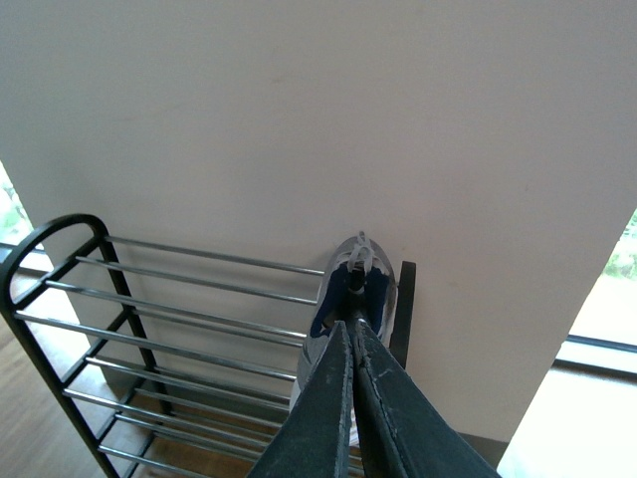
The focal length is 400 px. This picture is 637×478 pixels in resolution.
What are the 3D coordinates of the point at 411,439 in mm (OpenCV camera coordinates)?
(15, 31, 62)

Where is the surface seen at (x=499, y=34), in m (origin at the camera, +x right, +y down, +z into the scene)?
(0.182, -0.211, 0.396)

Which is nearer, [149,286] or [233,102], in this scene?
[233,102]

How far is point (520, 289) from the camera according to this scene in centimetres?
56.3

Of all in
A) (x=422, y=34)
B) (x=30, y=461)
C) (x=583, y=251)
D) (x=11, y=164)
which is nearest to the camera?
(x=422, y=34)

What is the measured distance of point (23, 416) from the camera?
3.538 ft

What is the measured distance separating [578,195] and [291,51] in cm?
38.0

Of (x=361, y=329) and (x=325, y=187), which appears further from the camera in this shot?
(x=325, y=187)

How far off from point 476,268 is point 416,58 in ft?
0.962

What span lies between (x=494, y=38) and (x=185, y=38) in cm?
34.3

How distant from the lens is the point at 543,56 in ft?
1.309

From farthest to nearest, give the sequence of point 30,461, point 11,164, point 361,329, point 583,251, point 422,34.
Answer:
point 30,461 > point 11,164 > point 583,251 > point 422,34 > point 361,329

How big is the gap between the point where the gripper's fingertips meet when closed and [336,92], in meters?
0.413

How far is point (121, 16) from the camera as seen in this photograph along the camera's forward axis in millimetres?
467

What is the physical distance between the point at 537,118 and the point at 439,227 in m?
0.173

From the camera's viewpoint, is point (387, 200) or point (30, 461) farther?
point (30, 461)

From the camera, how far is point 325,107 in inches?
18.70

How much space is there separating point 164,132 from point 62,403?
46.6cm

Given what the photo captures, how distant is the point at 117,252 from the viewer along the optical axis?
2.269ft

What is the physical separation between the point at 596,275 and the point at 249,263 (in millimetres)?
487

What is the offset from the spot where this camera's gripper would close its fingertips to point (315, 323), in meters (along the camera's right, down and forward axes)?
(-0.012, 0.058, 0.301)

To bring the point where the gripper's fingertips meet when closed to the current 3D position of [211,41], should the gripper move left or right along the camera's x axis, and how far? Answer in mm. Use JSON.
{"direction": "left", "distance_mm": 133}

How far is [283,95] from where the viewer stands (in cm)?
47.8

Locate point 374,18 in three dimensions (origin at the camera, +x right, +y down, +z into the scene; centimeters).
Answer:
(5.8, -23.5, 41.1)

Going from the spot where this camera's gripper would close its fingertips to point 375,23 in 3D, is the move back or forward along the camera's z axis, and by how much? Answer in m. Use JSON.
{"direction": "forward", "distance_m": 0.313}

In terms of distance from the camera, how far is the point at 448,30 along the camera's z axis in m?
0.403

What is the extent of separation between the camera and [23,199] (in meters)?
0.681
